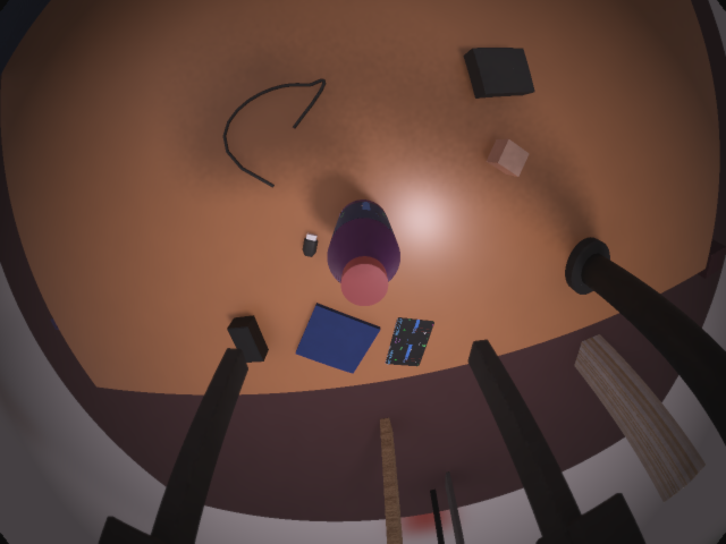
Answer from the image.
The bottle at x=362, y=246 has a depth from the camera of 19.0 cm.
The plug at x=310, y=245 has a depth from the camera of 31.4 cm.
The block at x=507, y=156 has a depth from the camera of 25.3 cm.
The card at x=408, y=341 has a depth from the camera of 38.5 cm.
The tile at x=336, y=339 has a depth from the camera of 37.5 cm.
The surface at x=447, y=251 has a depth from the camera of 33.0 cm.
